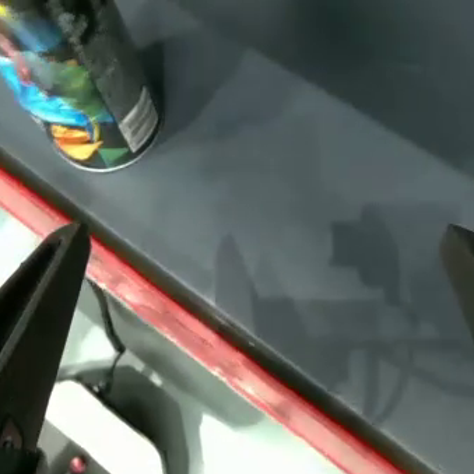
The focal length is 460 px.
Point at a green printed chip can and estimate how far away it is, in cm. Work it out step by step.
Position in the image: (83, 84)
Endpoints: (16, 97), (127, 32)
Apparent span = √((127 - 16)² + (97 - 32)²) = 129 px
Actual span ≈ 6.2 cm
Distance = focal length × actual span / apparent span = 460 × 6.2 / 129 = 22.1 cm
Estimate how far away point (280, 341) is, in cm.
24.9
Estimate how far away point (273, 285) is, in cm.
25.7
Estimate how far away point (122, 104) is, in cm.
23.4
